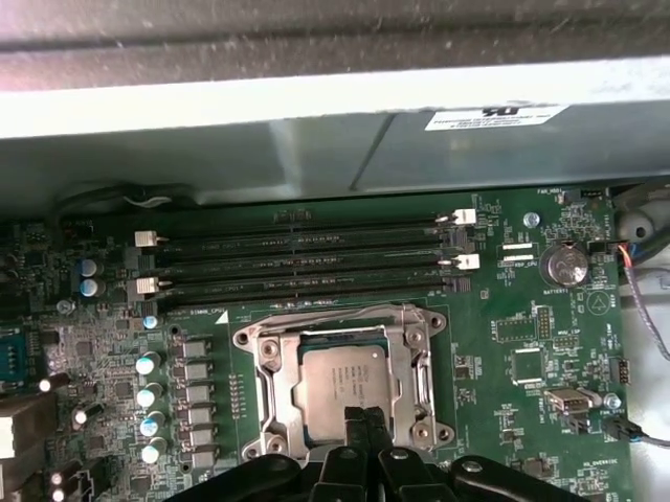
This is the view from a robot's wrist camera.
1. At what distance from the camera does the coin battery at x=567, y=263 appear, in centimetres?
The coin battery at x=567, y=263 sits about 20.2 centimetres away.
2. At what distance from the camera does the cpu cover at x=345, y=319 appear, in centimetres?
The cpu cover at x=345, y=319 sits about 19.9 centimetres away.
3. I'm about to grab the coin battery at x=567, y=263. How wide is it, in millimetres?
My estimate is 23 millimetres.
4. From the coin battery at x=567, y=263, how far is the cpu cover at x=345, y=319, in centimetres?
~11.2 centimetres
